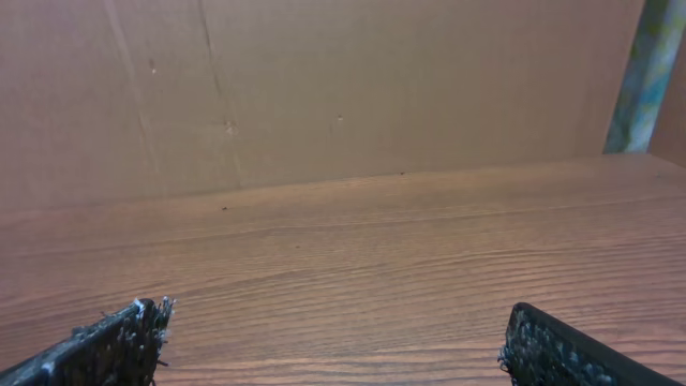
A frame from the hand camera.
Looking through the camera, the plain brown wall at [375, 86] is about 572 millimetres away.
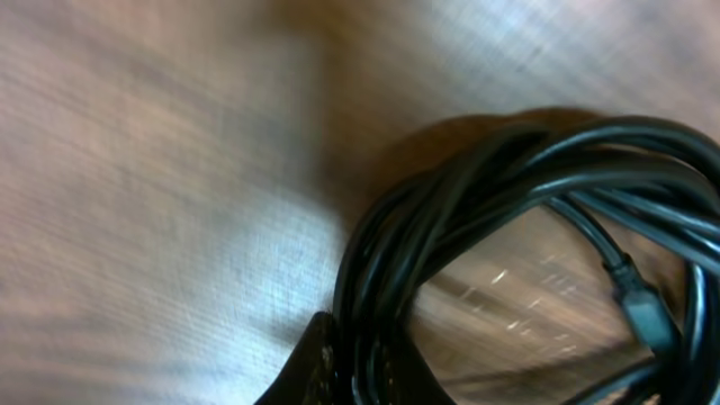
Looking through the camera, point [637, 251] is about 106 millimetres away.
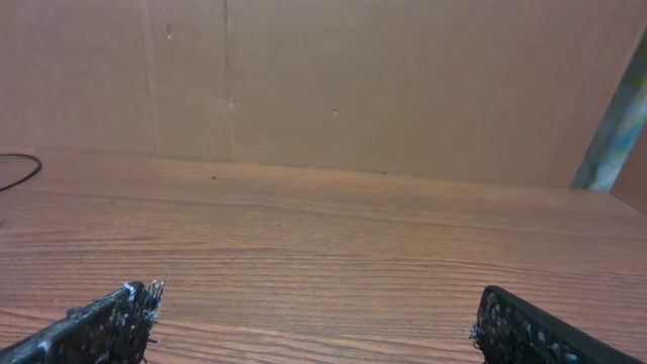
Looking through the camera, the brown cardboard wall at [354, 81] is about 572 millimetres away.
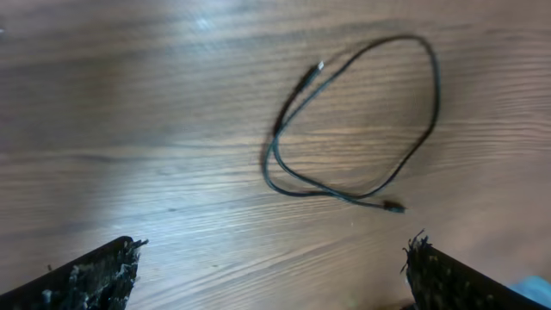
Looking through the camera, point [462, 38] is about 332 millimetres away.
